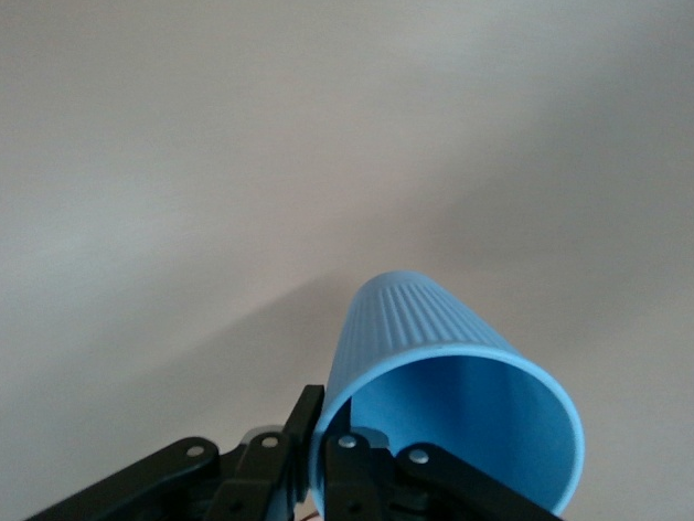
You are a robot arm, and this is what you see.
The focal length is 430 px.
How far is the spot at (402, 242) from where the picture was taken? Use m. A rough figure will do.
0.32 metres.

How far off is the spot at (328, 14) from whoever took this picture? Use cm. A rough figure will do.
28 centimetres.

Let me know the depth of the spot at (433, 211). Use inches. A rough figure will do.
13 inches.

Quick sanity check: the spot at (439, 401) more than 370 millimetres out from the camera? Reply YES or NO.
NO.

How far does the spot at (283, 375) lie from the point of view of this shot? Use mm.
342 millimetres.

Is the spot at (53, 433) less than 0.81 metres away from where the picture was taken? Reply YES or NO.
YES.

